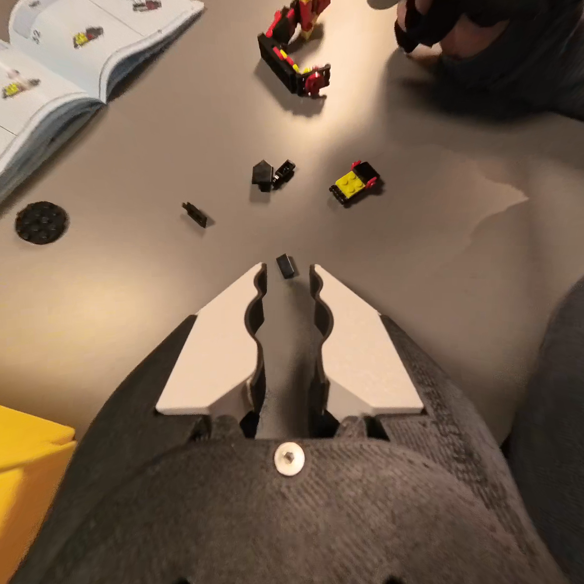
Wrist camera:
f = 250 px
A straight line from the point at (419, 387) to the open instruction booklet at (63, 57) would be 0.33 metres long.
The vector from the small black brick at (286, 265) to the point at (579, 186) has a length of 0.26 metres.
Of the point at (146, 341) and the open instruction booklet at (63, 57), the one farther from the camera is the open instruction booklet at (63, 57).
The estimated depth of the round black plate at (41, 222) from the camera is 0.17 metres.
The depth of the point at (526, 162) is 0.21 metres.
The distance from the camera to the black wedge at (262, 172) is 0.19 metres.
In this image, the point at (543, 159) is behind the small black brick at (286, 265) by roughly 0.03 metres.
